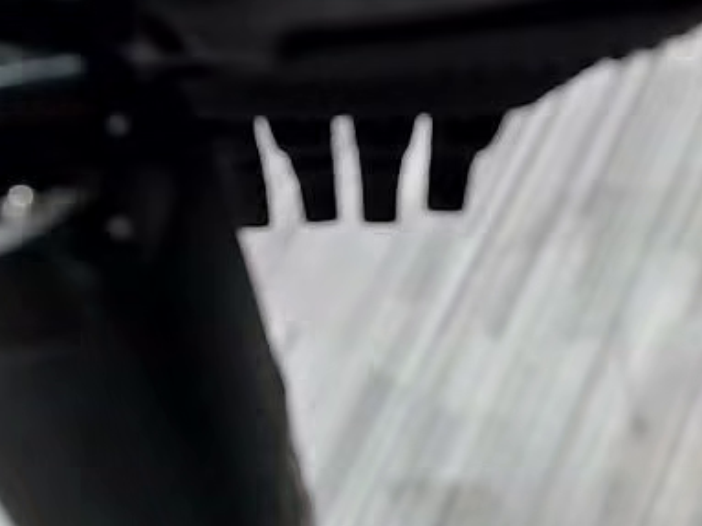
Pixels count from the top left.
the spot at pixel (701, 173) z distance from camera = 23.2 inches.
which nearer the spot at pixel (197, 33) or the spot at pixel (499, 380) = The spot at pixel (197, 33).
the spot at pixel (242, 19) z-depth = 2.3 inches.
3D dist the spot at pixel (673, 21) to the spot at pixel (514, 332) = 22.4 inches.
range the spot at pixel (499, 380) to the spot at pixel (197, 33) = 23.2 inches.
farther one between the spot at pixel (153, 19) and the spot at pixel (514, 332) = The spot at pixel (514, 332).
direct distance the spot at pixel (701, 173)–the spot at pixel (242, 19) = 26.2 inches.
